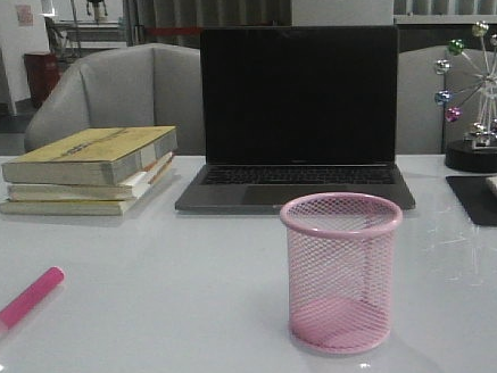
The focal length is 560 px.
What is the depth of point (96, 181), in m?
0.689
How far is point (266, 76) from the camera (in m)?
0.859
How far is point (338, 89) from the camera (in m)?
0.862
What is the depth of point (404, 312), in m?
0.471
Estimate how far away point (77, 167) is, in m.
0.682
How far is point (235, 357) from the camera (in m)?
0.413
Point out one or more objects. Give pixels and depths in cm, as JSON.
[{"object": "pink highlighter pen", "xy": [25, 301], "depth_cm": 46.1}, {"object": "pink mesh pen holder", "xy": [341, 245], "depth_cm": 37.9}, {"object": "middle cream book", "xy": [130, 187], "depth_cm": 69.6}, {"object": "dark grey laptop", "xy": [288, 112], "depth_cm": 87.1}]
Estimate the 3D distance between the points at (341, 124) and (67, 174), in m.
0.407
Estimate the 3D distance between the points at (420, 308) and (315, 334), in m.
0.108
